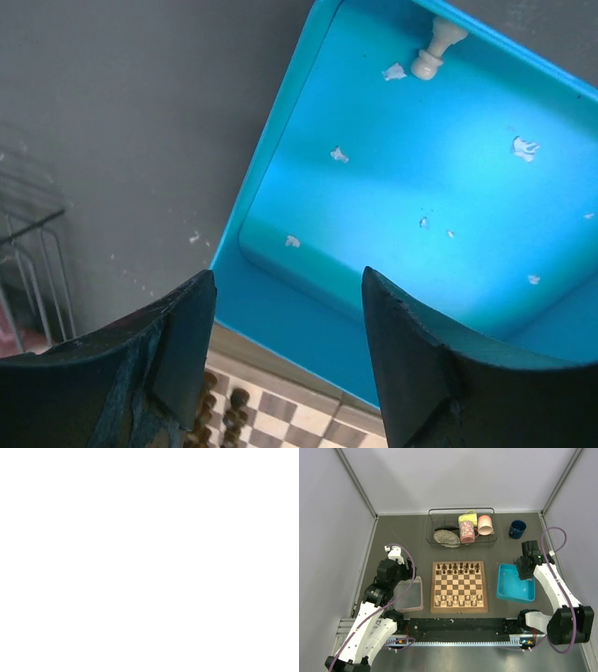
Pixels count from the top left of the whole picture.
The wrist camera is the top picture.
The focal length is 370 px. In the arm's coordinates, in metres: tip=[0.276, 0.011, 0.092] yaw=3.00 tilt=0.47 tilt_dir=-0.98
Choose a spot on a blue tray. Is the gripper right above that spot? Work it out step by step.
Blue tray: pixel (392, 206)
Where the gripper would land: (335, 197)
Gap right in the image ≈ 0.034 m
Gap up in the image ≈ -0.002 m
Image right, in the arm's axes = (cos(yaw), sin(yaw)) = (cos(3.00), sin(3.00)) = (-0.990, 0.141)
Image up, in the arm's axes = (-sin(yaw), cos(yaw)) = (-0.141, -0.990)
Move = gap right × image right + gap up × image up = 0.034 × (-0.990, 0.141) + (-0.002) × (-0.141, -0.990) = (-0.033, 0.007) m
Goal = tip + move = (0.276, 0.011) + (-0.033, 0.007) = (0.243, 0.018) m
Length of the move = √((-0.033)² + 0.007²) = 0.034 m
Lined up (within 0.02 m)? 0.034 ≥ 0.02, so no
